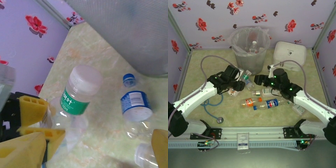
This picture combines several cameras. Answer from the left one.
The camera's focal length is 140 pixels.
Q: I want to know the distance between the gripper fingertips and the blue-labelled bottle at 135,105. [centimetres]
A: Around 18.4 cm
